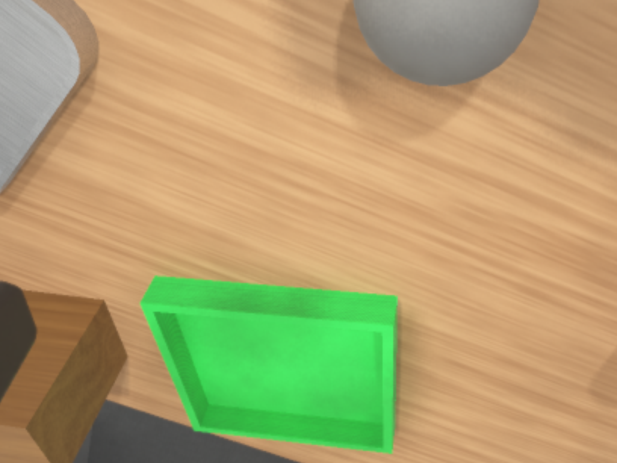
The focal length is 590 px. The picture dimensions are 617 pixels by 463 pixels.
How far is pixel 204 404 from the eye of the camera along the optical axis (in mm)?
432

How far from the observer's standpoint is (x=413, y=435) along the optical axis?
0.42 metres

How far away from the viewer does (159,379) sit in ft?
1.43

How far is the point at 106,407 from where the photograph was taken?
1834 millimetres

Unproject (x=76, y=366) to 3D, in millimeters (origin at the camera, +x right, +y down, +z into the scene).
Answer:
(-136, 80, 360)

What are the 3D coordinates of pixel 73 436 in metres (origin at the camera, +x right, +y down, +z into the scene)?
(-0.140, 0.123, 0.364)

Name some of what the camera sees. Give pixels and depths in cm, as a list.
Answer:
- block (44, 383): 33.9 cm
- tray (280, 360): 38.6 cm

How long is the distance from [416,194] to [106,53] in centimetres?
15.0

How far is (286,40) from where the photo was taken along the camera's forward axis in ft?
0.80

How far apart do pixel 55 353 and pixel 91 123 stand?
0.470ft

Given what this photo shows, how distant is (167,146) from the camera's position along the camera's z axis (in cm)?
29.2

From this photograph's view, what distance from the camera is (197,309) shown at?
0.34m

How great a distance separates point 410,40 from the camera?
17.3 centimetres
